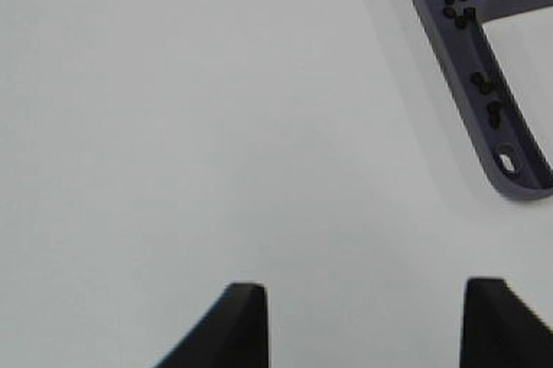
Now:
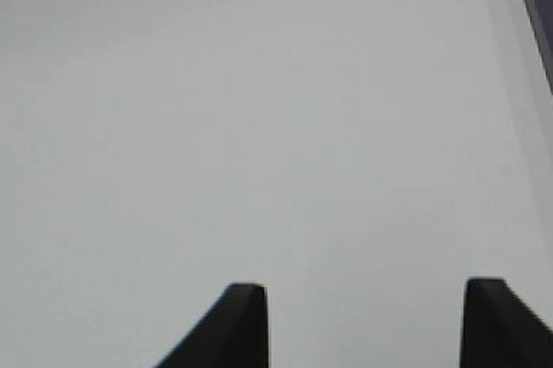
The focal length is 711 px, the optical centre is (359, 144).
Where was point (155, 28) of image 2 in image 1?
out of view
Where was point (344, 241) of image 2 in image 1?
[213, 184]
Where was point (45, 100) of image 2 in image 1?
out of view
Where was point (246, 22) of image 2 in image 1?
out of view
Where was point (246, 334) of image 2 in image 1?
on the gripper
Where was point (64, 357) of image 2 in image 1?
out of view
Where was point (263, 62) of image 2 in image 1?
out of view
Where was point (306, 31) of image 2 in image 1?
out of view
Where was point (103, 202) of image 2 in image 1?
out of view
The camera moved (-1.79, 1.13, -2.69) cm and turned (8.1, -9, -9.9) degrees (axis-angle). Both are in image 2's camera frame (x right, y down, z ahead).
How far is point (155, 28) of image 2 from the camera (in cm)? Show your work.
In image 1: out of view, so can't triangulate
Estimated depth: about 59.2 cm
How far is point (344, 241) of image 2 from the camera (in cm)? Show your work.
In image 1: (213, 184)
Lens distortion: small
Without the rotation = (213, 184) rotated by (-8.1, 9, 9.9) degrees = (312, 268)
Shift in x = 312 - 344 = -32 px
Pixels from centre = 312 - 359 = -47 px
Depth = (focal length * move right - pixels from centre * move ahead) / shift = (711 * (-1.79) - (-47) * (-2.69)) / (-32) = (-1272.69 - 126.43) / (-32) = -1399.12 / (-32) = 43.7 cm
